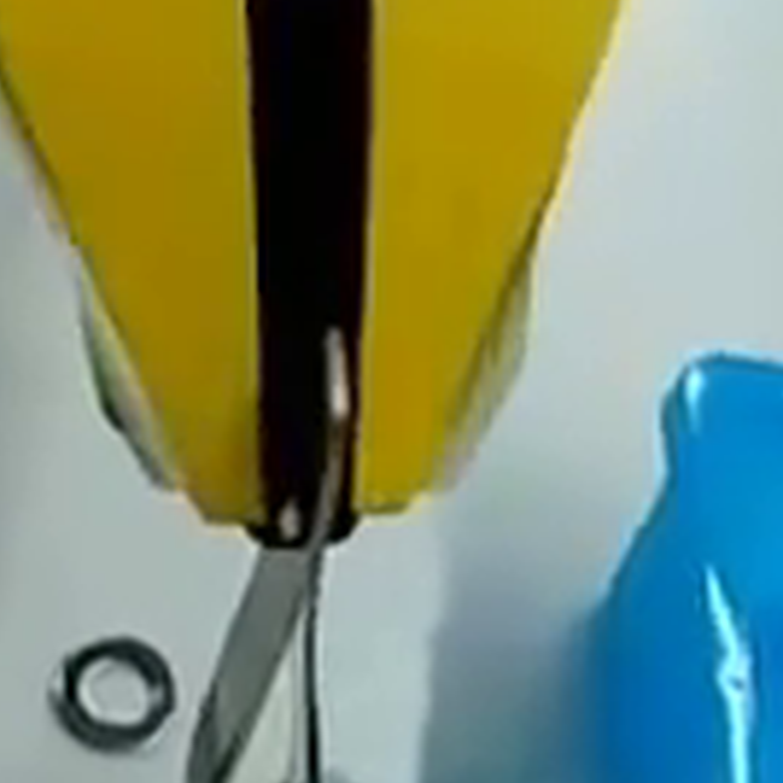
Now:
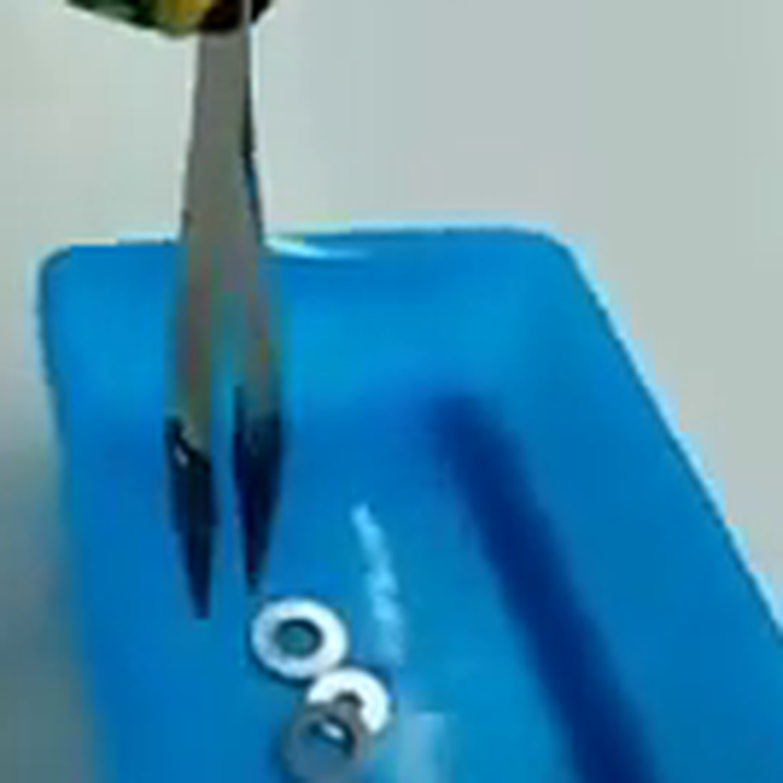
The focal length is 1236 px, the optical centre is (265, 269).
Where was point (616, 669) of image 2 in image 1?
out of view
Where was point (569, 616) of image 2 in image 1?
out of view
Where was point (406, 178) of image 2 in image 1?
out of view
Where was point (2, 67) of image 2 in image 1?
hidden
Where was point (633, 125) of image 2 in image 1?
out of view
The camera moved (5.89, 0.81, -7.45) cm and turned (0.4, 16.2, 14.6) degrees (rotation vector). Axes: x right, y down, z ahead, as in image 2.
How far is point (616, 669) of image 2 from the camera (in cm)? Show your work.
Match in image 1: out of view, so can't triangulate
Estimated depth ≈ 24.4 cm
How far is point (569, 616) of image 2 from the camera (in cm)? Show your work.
Match in image 1: out of view, so can't triangulate
Estimated depth ≈ 25.9 cm
